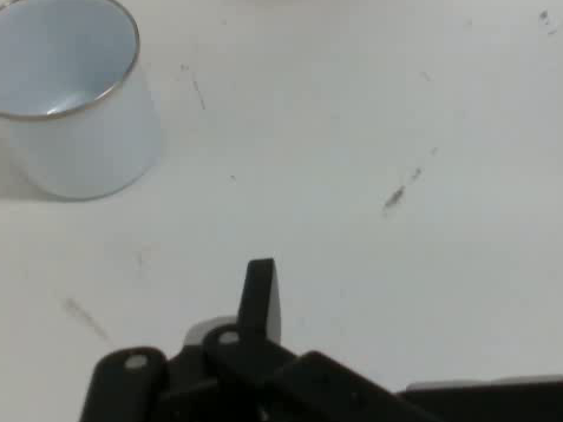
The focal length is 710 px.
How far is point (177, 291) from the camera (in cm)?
45.1
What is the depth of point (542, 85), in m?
0.55
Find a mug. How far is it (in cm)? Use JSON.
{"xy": [61, 97], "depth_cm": 52.0}
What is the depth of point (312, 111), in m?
0.53
